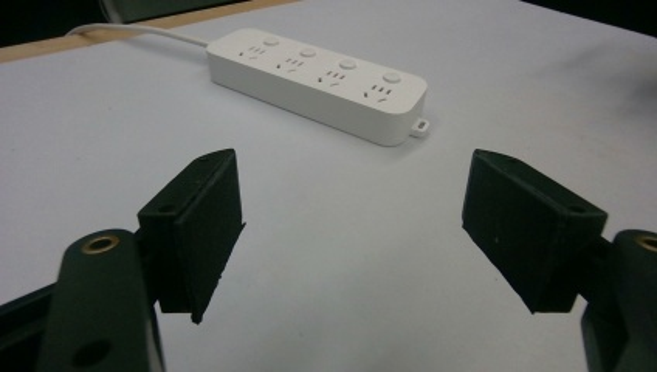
Q1. Estimate the true distance between the point at (x=394, y=130) and the point at (x=230, y=144). Measure in meters.
A1. 0.129 m

Q2. Compare the depth of the point at (x=574, y=216) and the point at (x=165, y=155). Which is farther?
A2. The point at (x=165, y=155)

Q3. What's the camera's distance to the point at (x=394, y=130)? Measure in meters.
A3. 0.260 m

Q4. What's the straight distance from the point at (x=443, y=140) over to the point at (x=574, y=216)? Measure in meters.
A4. 0.216 m

Q5. Estimate depth: the point at (x=443, y=140). Measure in meters.
A5. 0.279 m

